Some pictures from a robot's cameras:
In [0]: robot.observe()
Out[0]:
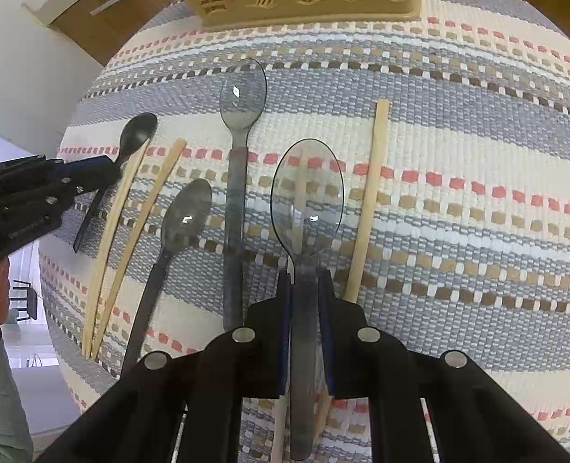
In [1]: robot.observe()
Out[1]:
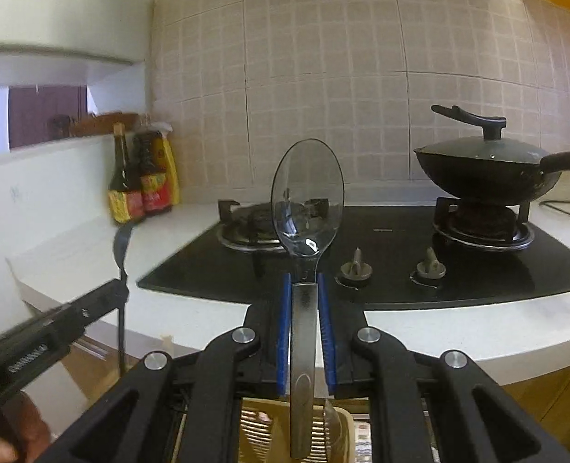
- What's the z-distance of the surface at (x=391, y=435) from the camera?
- 4.5 cm
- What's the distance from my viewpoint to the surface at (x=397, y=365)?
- 6.6 cm
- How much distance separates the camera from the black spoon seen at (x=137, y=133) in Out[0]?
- 19.2 cm
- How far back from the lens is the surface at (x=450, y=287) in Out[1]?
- 30.4 cm
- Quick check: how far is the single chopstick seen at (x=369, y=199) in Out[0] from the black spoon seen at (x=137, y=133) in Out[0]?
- 17.9 cm
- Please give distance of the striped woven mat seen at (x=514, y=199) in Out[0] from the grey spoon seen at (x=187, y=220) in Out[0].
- 19.1 cm
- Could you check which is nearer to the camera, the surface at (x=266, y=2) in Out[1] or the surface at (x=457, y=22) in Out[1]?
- the surface at (x=457, y=22) in Out[1]
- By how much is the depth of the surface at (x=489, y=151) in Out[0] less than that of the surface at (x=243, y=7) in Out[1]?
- 52.1 cm
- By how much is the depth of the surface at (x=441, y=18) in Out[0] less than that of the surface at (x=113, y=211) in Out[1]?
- 52.1 cm
